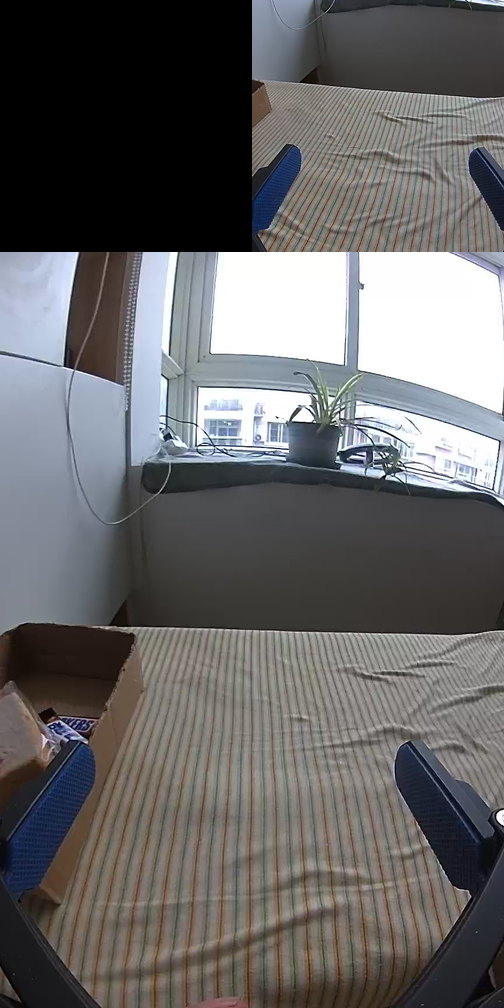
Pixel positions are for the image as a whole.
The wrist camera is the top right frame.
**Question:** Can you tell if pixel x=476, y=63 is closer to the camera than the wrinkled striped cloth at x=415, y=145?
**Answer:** Nope.

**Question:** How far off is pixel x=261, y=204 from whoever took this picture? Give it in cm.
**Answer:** About 7.1 centimeters.

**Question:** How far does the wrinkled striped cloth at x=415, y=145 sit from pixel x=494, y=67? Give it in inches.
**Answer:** I get 25.6 inches.

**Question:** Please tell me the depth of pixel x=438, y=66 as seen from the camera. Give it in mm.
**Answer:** About 781 millimeters from the camera.

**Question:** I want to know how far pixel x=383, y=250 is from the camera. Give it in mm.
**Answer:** Around 193 millimeters.

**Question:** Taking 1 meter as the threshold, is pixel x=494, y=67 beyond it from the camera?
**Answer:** Nope.

